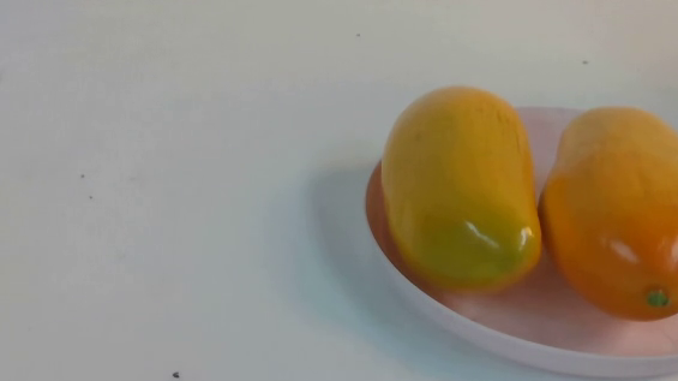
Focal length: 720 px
In a top-bottom mirrored copy of this photo, which side shows the pink plate @ 537,325, right or left?
right
Compared with panning left, does panning the camera right carry more or less chance of the mango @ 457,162 blocking the middle of the view?
more
If this photo were printed on thin paper and viewed from the front, which side would the mango be on, right or left?
right
